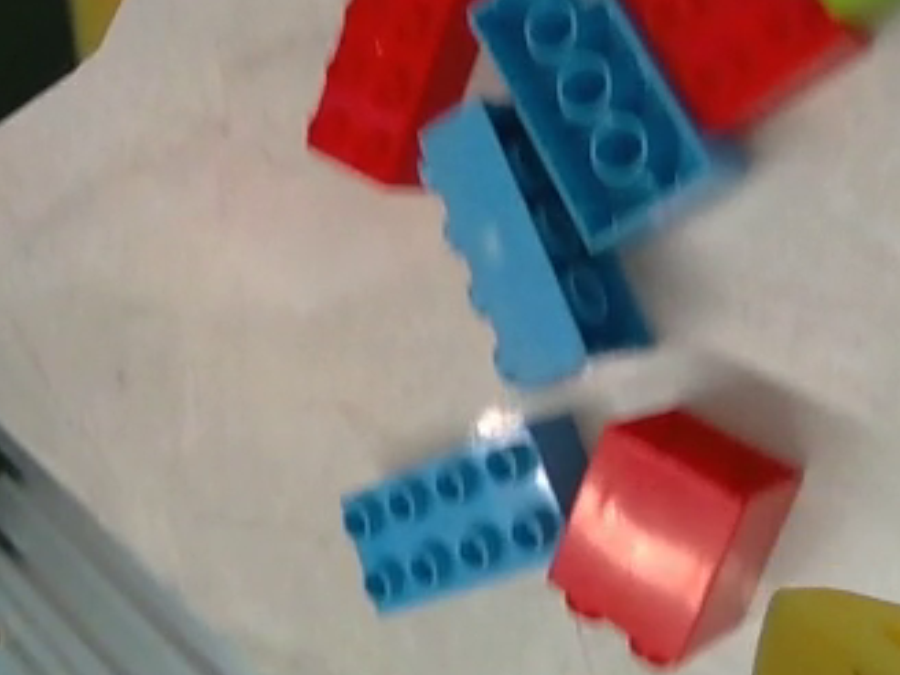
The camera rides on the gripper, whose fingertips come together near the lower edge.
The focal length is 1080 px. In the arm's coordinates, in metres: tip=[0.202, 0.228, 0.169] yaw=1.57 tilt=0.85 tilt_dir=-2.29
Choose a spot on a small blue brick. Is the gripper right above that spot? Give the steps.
Small blue brick: pixel (465, 514)
Going straight down, the gripper lands at: (869, 448)
Gap right in the picture ≈ -0.087 m
Gap up in the picture ≈ -0.020 m
Picture right, in the arm's axes = (cos(yaw), sin(yaw)) = (cos(1.57), sin(1.57)) = (0.001, 1.000)
Picture up, in the arm's axes = (-sin(yaw), cos(yaw)) = (-1.000, 0.001)
Move = gap right × picture right + gap up × picture up = -0.087 × (0.001, 1.000) + (-0.020) × (-1.000, 0.001) = (0.020, -0.087) m
Target = tip + move = (0.202, 0.228) + (0.020, -0.087) = (0.222, 0.141) m
Distance to move = √(0.020² + (-0.087)²) = 0.089 m
Lined up (within 0.02 m)? 0.089 ≥ 0.02, so no
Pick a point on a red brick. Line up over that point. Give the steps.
Red brick: pixel (670, 533)
Going straight down, the gripper lands at: (869, 448)
Gap right in the picture ≈ -0.029 m
Gap up in the picture ≈ -0.015 m
Picture right, in the arm's axes = (cos(yaw), sin(yaw)) = (cos(1.57), sin(1.57)) = (0.001, 1.000)
Picture up, in the arm's axes = (-sin(yaw), cos(yaw)) = (-1.000, 0.001)
Move = gap right × picture right + gap up × picture up = -0.029 × (0.001, 1.000) + (-0.015) × (-1.000, 0.001) = (0.015, -0.029) m
Target = tip + move = (0.202, 0.228) + (0.015, -0.029) = (0.217, 0.199) m
Distance to move = √(0.015² + (-0.029)²) = 0.033 m
Lined up already (within 0.02 m)? 0.033 ≥ 0.02, so no
